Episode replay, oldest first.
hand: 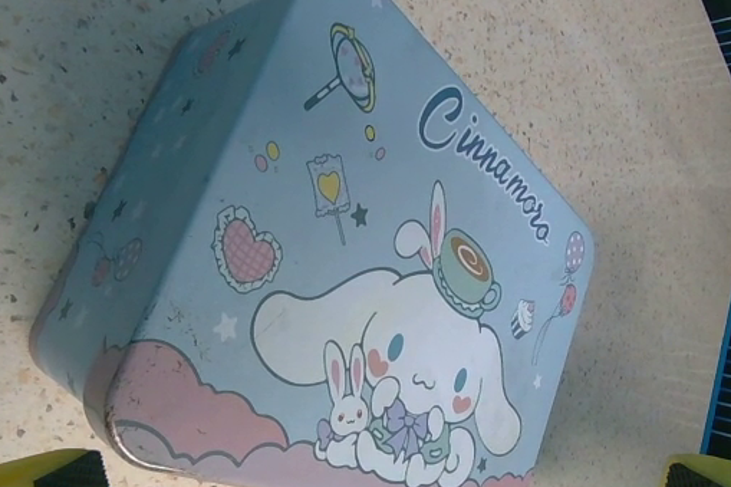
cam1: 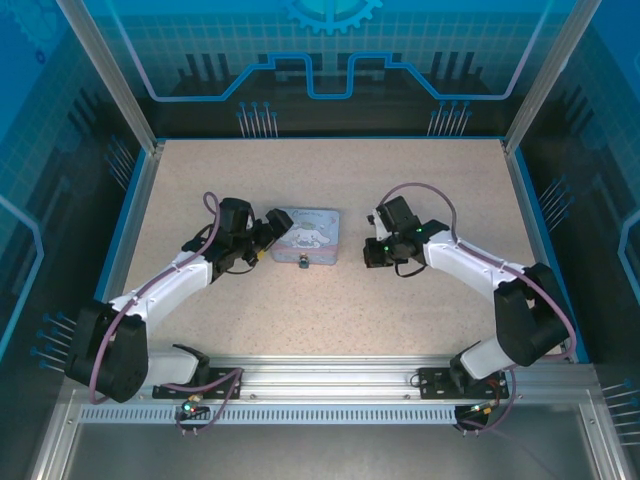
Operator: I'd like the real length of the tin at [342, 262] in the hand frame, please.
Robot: 18.4 cm
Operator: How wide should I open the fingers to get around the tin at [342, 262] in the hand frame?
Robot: 12.7 cm
